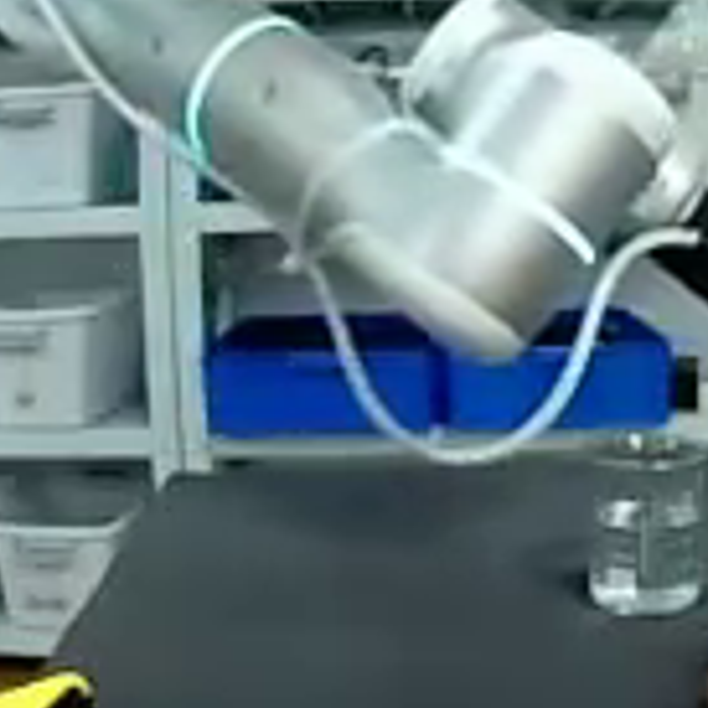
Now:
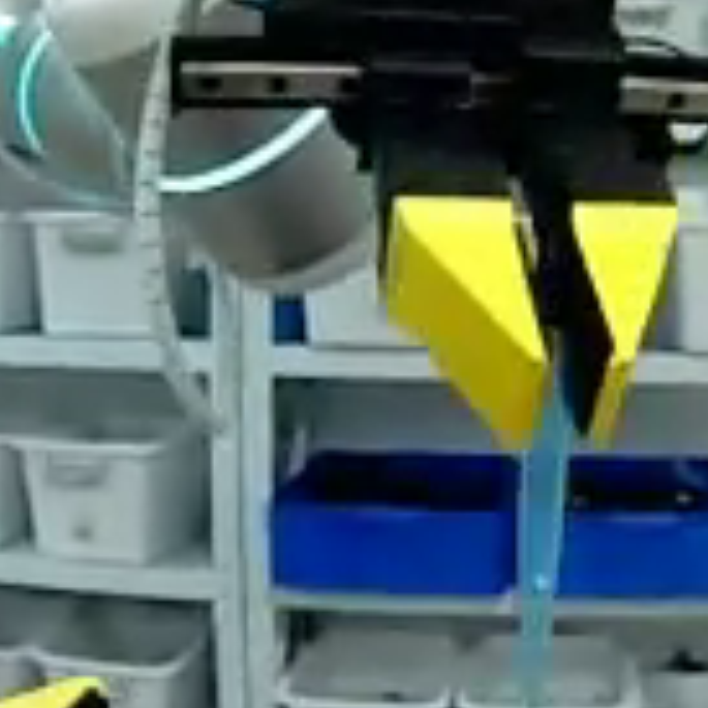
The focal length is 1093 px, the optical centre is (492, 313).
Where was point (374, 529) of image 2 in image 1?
[303, 374]
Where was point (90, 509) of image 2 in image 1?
[30, 375]
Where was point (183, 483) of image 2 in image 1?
[118, 344]
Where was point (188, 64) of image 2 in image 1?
moved
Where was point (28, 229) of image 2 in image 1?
out of view
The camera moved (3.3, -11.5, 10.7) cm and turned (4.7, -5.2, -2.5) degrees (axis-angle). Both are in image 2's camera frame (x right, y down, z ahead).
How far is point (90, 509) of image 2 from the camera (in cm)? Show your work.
Match in image 1: (30, 375)
Lens distortion: too large to triangulate
Depth by eye ≈ 188.2 cm
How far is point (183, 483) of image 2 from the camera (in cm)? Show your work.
Match in image 1: (118, 344)
Lens distortion: too large to triangulate
Depth by eye ≈ 201.7 cm
